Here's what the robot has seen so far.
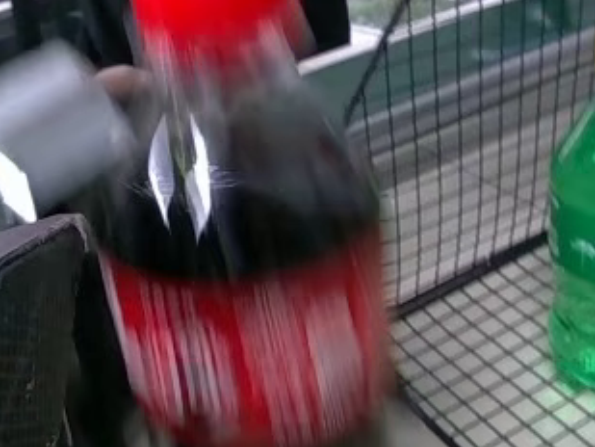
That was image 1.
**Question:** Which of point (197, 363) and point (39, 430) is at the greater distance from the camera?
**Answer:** point (197, 363)

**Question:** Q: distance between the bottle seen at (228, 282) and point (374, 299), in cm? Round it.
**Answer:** 3

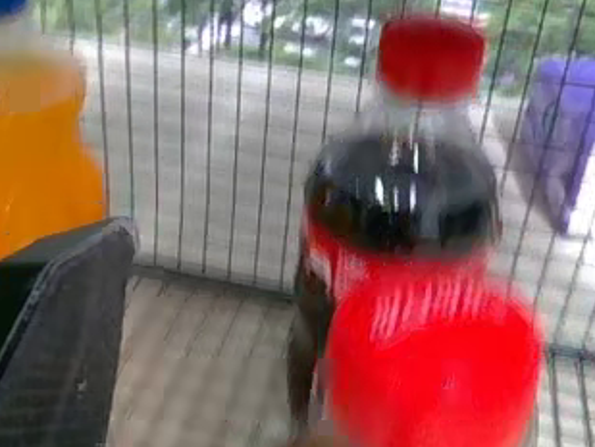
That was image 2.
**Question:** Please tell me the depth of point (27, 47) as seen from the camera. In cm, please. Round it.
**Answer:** 24

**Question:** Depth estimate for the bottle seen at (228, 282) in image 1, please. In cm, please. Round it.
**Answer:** 13

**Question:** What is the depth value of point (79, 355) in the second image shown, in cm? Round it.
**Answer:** 8

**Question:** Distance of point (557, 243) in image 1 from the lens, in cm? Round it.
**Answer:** 30

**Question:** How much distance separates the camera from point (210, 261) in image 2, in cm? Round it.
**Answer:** 37

